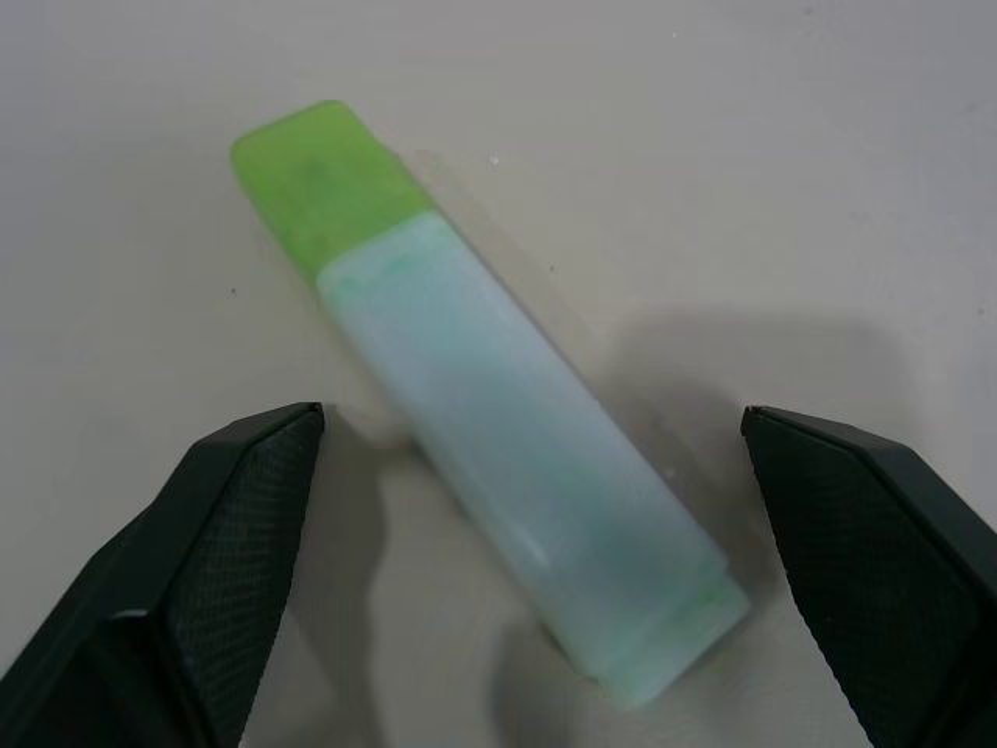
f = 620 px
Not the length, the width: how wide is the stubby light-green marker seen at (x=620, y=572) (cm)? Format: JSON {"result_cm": 2.4}
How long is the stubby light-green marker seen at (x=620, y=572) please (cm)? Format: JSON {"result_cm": 10.5}
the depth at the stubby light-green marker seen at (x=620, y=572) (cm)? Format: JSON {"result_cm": 8.1}
